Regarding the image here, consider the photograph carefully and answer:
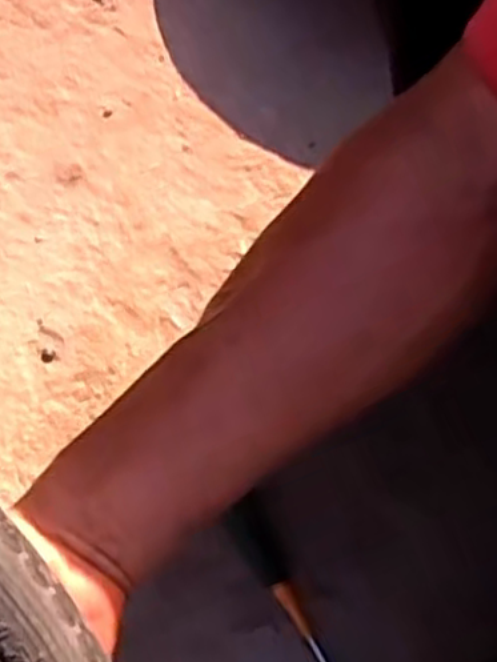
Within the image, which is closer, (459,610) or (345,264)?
(345,264)

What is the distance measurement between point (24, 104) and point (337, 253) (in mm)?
375

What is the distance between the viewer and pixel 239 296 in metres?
0.393

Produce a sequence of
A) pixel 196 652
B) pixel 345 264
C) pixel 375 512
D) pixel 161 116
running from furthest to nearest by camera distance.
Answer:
pixel 161 116
pixel 375 512
pixel 196 652
pixel 345 264

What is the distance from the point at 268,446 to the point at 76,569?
95 millimetres

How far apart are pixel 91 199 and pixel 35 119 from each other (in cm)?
8.1

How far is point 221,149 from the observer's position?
681mm

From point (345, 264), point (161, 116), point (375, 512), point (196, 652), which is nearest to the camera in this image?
point (345, 264)

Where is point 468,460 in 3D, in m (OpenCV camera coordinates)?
(0.142, 0.082, 0.627)

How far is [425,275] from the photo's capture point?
383 mm

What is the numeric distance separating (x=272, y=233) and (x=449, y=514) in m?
0.295

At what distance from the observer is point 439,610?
1.946ft

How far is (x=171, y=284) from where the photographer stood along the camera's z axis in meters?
0.635

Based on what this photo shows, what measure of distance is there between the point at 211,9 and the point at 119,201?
19.8 centimetres

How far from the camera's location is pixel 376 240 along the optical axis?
38.3cm

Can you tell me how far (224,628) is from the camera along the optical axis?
0.568 meters

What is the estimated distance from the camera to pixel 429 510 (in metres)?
0.618

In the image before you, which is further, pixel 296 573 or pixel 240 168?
pixel 240 168

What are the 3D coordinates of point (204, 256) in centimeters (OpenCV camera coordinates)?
(-3.2, -5.4, 64.4)

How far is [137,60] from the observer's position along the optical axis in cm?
69.2

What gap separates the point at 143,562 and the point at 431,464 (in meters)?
0.289

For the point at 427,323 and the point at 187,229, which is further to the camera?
the point at 187,229

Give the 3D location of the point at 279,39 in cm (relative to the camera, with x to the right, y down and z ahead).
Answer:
(2.6, -24.3, 73.2)
